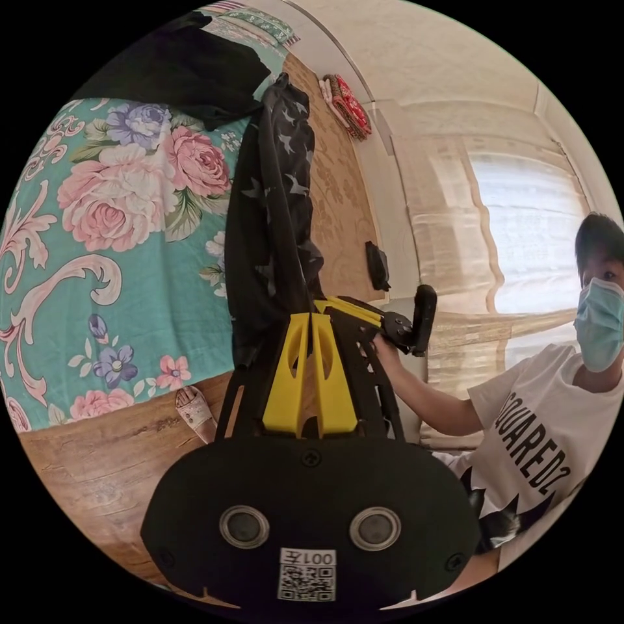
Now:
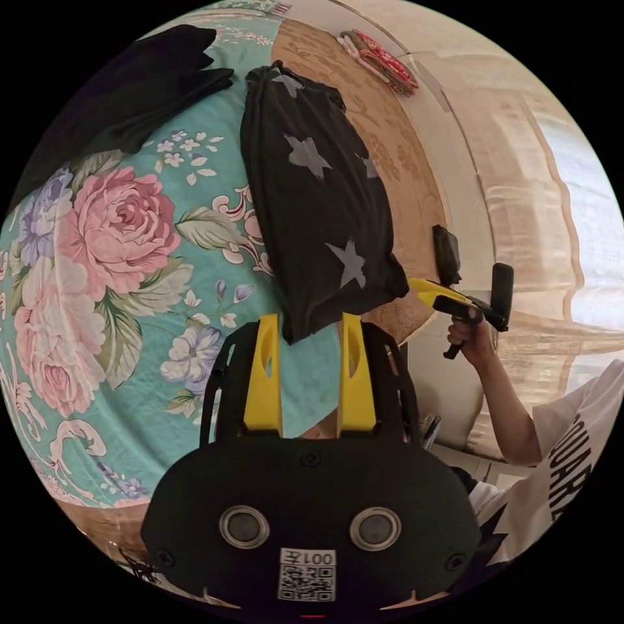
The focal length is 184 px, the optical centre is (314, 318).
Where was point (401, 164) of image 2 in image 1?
[344, 193]
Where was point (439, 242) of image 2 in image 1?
[370, 253]
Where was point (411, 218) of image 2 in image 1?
[348, 230]
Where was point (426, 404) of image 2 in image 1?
hidden
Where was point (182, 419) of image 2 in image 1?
[206, 286]
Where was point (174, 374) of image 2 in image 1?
[212, 251]
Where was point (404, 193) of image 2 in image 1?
[345, 213]
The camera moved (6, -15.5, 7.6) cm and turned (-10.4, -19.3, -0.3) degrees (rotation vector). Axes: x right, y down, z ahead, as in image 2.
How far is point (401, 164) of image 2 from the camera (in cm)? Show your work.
Same point in image 1: (344, 193)
Lens distortion: too large to triangulate
Depth by eye ≈ 37.4 cm
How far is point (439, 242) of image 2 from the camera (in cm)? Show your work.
Same point in image 1: (370, 253)
Lens distortion: too large to triangulate
Depth by eye ≈ 49.7 cm
